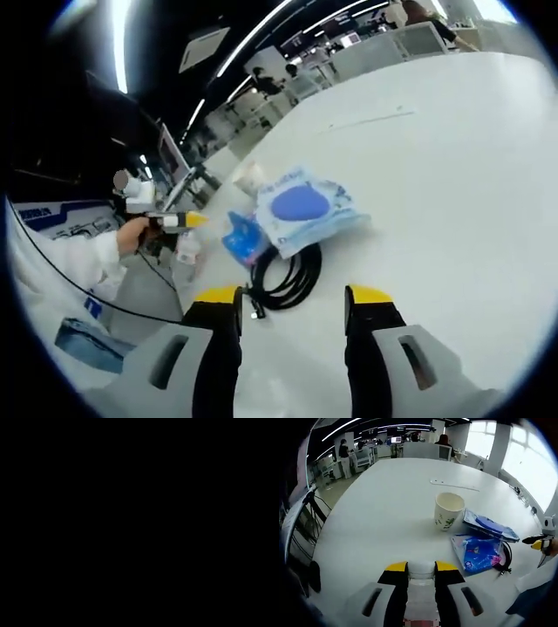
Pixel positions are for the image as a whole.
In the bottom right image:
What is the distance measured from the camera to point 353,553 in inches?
6.80

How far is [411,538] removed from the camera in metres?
0.22

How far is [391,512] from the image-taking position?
0.880 feet

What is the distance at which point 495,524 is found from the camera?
239 millimetres

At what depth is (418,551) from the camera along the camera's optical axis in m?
0.20

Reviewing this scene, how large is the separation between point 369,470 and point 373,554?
2.053 ft

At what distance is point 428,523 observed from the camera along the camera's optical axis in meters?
0.25

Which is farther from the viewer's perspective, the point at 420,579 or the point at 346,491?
the point at 346,491

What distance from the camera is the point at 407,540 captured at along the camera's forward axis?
216mm

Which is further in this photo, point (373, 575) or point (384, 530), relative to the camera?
point (384, 530)

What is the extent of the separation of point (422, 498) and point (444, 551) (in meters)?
0.20

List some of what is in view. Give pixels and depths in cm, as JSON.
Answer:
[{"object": "paper cup", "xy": [448, 510], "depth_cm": 17.5}, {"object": "flat white strip", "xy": [453, 485], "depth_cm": 42.0}, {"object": "white cap", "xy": [421, 571], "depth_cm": 9.2}, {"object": "bare white table", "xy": [379, 509], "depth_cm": 27.3}]

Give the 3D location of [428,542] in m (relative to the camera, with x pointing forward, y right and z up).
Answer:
(0.215, 0.017, -0.053)

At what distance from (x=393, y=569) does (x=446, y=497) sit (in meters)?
0.19

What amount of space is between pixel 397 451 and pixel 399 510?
4261 millimetres

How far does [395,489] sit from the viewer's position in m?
0.35

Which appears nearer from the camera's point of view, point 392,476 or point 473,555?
point 473,555

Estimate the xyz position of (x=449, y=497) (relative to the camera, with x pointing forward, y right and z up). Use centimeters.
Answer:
(21.5, 6.9, 6.0)
